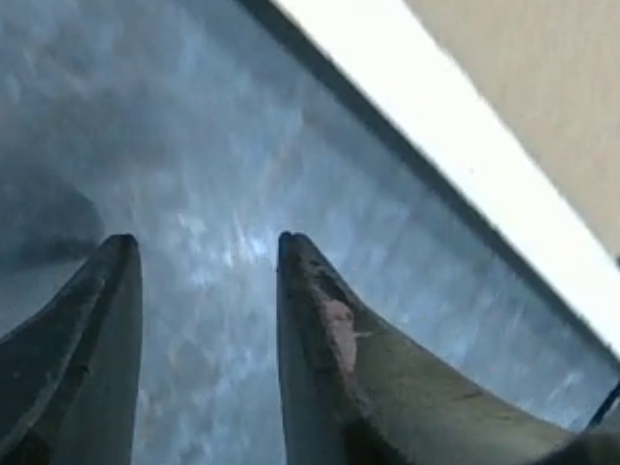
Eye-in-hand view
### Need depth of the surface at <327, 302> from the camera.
The depth is 111 millimetres.

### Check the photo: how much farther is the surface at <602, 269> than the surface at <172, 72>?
The gap is 86 millimetres.

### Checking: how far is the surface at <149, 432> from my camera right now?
I'd say 181 millimetres.

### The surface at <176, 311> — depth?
Roughly 169 millimetres.

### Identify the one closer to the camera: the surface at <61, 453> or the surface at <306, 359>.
The surface at <61, 453> is closest.

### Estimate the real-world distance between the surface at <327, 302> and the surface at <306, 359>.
Around 14 millimetres, point to point.

